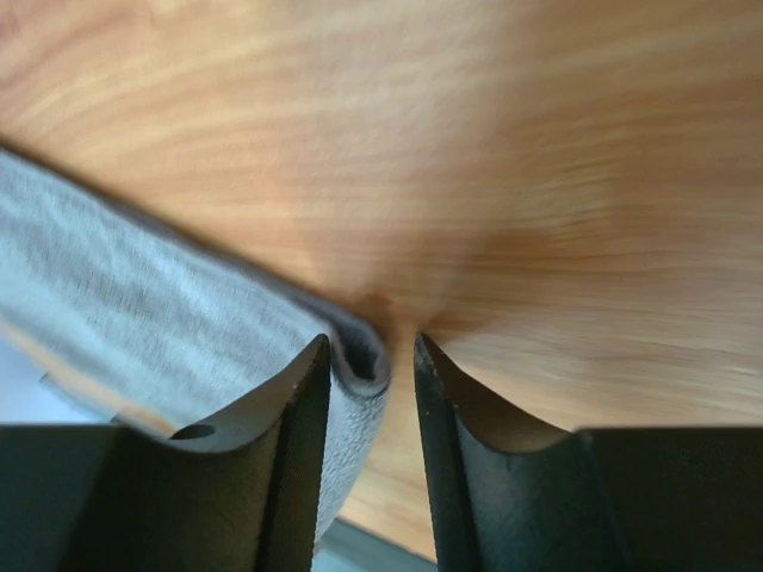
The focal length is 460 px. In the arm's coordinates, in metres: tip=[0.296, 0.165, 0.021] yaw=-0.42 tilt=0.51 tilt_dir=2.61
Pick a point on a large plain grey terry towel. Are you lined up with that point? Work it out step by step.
Large plain grey terry towel: at (181, 327)
Going straight down, the gripper lands at: (377, 341)
Gap right in the image ≈ -0.098 m
Gap up in the image ≈ -0.045 m (measured in the arm's xy plane; from this camera angle, the point appears above the landing spot)
Image right, in the arm's axes = (cos(yaw), sin(yaw)) = (cos(-0.42), sin(-0.42)) = (0.913, -0.408)
Image up, in the arm's axes = (-sin(yaw), cos(yaw)) = (0.408, 0.913)
Move = gap right × image right + gap up × image up = -0.098 × (0.913, -0.408) + (-0.045) × (0.408, 0.913) = (-0.108, -0.001) m
Goal = tip + move = (0.296, 0.165) + (-0.108, -0.001) = (0.188, 0.164) m
Distance to move = √((-0.108)² + (-0.001)²) = 0.108 m
Lined up (within 0.02 m)? 0.108 ≥ 0.02, so no
